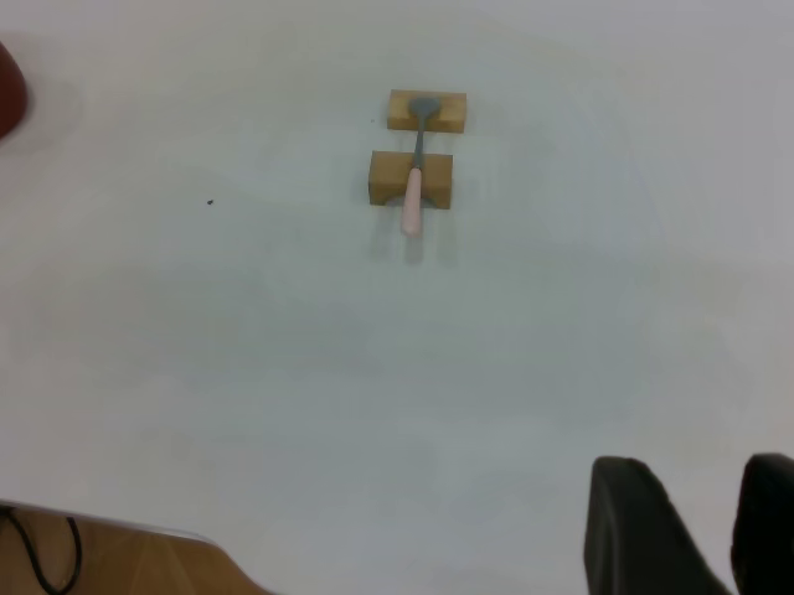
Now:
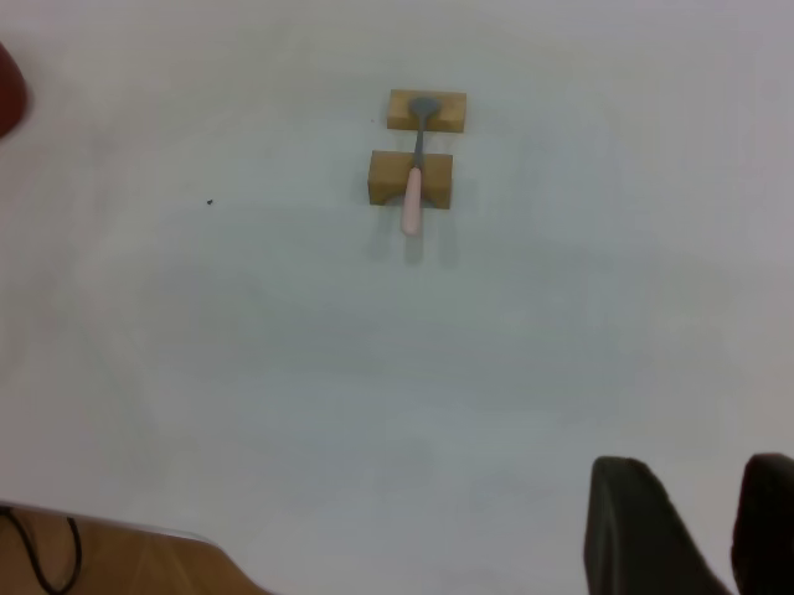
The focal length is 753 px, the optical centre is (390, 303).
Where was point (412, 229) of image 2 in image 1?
[412, 230]
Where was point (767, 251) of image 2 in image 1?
[768, 251]
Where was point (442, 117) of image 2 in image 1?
[442, 117]
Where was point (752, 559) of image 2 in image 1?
on the gripper
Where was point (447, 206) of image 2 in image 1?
[447, 206]
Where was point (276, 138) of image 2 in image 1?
[276, 138]
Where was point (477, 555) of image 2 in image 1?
[476, 556]
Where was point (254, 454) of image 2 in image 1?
[254, 454]
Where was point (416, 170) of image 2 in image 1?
[416, 170]
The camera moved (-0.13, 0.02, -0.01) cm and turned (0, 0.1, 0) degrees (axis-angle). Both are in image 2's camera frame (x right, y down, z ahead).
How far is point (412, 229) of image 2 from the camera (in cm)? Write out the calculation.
Match in image 1: (412, 230)
Lens distortion: small
Corrected for the turn = (412, 230) rotated by (0, -0.1, 0) degrees = (411, 230)
Parallax in x = 411 - 412 = -1 px, too small to triangulate
Estimated depth: about 51.7 cm
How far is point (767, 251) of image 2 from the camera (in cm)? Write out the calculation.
Match in image 1: (768, 251)
Lens distortion: small
Corrected for the turn = (768, 251) rotated by (0, -0.1, 0) degrees = (766, 251)
Parallax in x = 766 - 767 = -1 px, too small to triangulate
Estimated depth: about 53.6 cm
